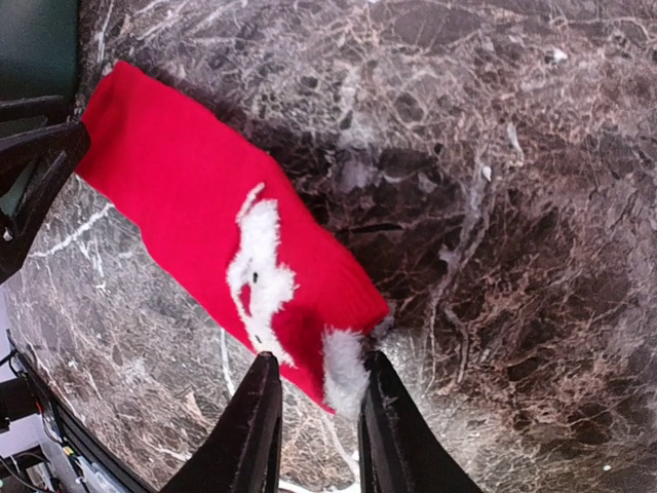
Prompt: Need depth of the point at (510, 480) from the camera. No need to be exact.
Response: Close to 9 cm.

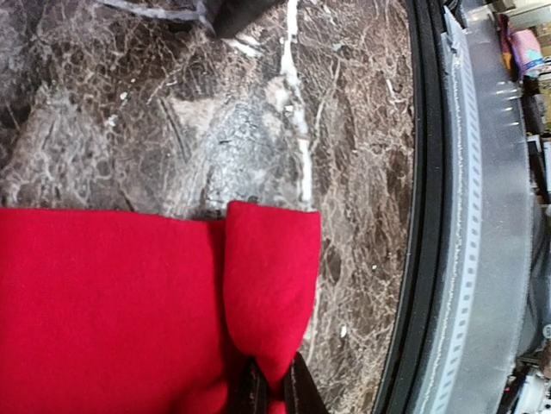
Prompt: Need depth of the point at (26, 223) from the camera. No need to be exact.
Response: Close to 6 cm.

